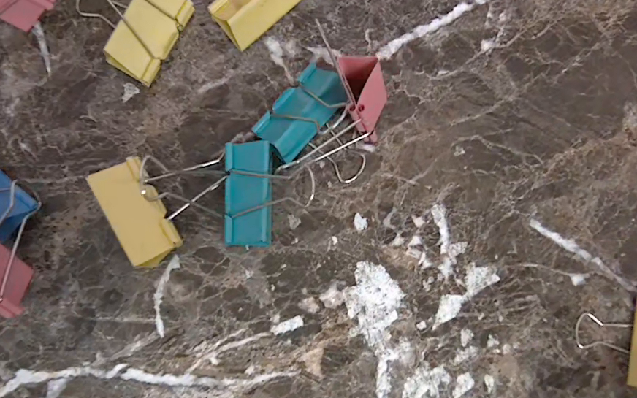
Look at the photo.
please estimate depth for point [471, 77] about 30.0 centimeters
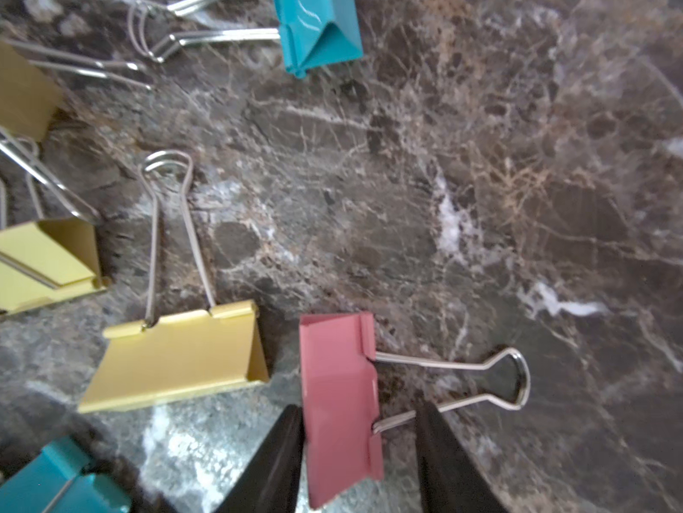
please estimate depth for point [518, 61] about 10.5 centimeters
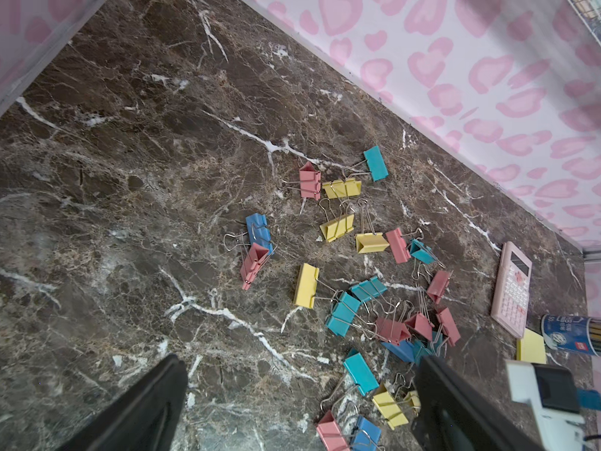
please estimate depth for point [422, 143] about 50.5 centimeters
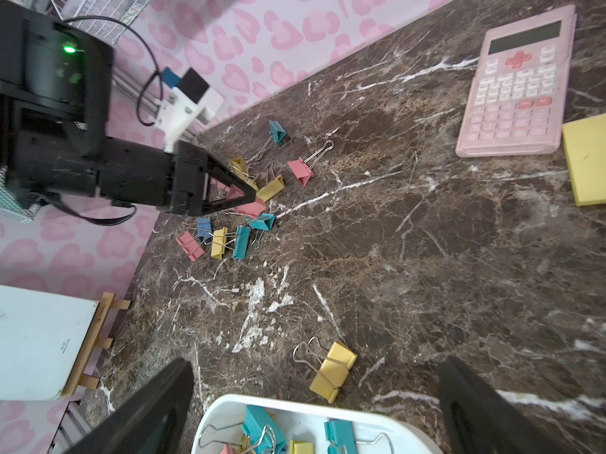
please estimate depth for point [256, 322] about 36.1 centimeters
